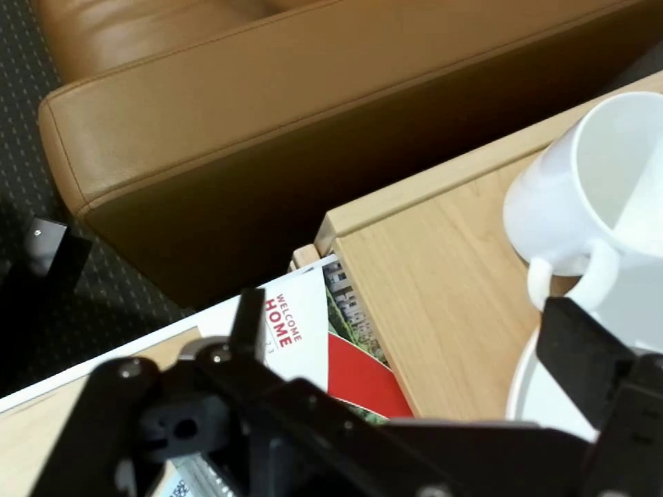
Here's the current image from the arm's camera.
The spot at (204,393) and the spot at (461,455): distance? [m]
Around 0.054 m.
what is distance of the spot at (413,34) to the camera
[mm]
Around 437 mm.
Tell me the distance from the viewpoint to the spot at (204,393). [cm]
Around 10.8 cm.
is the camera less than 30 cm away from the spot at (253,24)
No.
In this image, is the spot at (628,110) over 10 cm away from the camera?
Yes.
